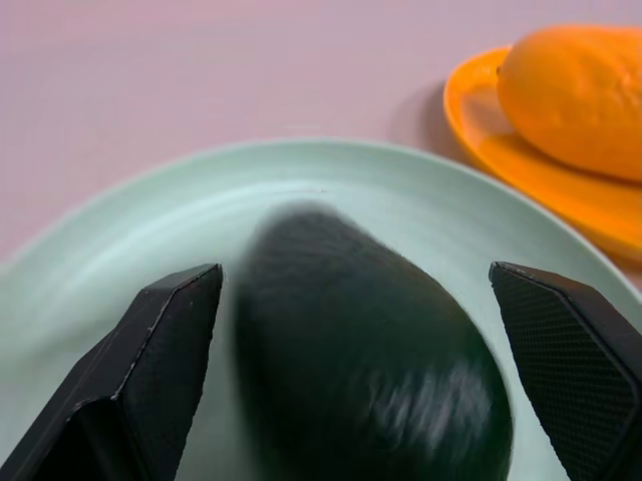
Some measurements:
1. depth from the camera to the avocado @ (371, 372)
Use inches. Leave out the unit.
2.7
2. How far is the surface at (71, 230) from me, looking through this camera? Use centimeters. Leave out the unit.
13.7
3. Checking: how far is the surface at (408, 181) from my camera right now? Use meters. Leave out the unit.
0.168
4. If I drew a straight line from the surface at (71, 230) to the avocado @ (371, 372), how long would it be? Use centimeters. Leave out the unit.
12.1
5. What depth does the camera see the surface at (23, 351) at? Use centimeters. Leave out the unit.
11.5
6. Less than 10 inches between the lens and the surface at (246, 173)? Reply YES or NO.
YES
